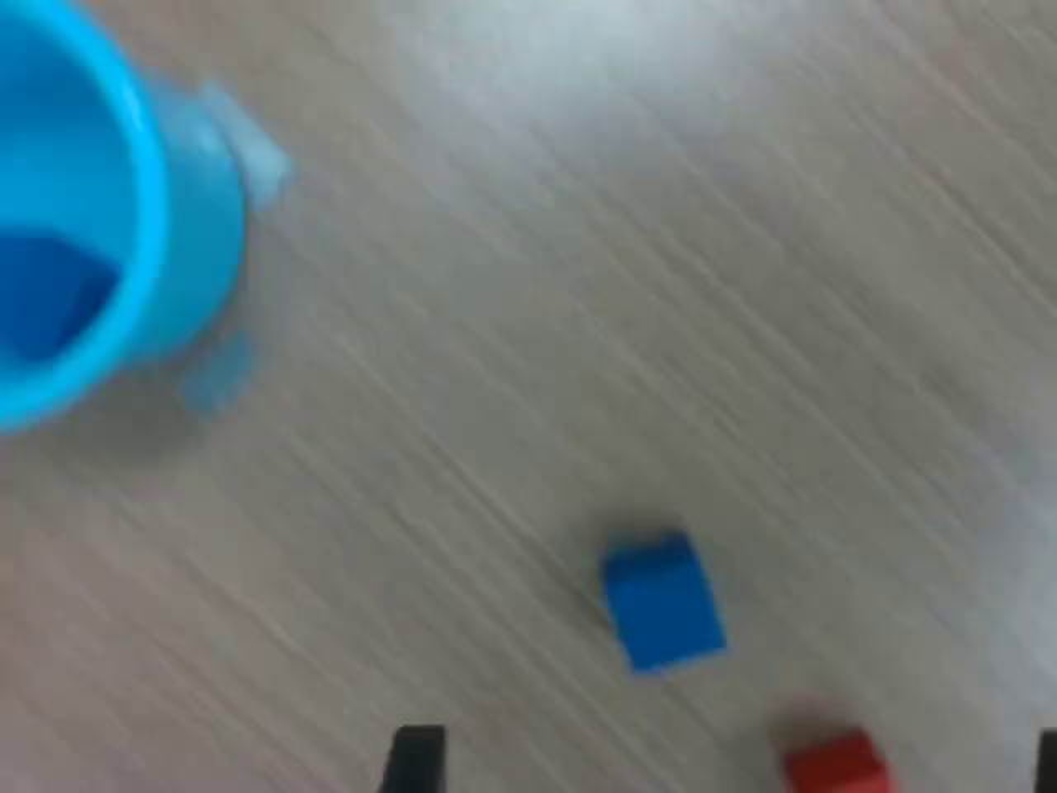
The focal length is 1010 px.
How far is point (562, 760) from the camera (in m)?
0.289
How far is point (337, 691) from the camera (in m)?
0.290
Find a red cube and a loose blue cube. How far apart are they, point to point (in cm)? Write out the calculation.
Red cube: at (833, 765), depth: about 27.0 cm
Loose blue cube: at (659, 602), depth: about 25.4 cm
Difference in the image plane: about 6.6 cm
Depth difference = 27.0 - 25.4 = 1.6 cm
Straight-line distance = sqrt(difference in the image plane^2 + depth difference^2) = sqrt(6.6^2 + 1.6^2) = 6.8 cm
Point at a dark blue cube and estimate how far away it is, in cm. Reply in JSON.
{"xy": [47, 296], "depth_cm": 24.6}
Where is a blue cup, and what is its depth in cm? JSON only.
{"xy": [98, 232], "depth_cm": 26.9}
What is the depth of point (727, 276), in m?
0.268
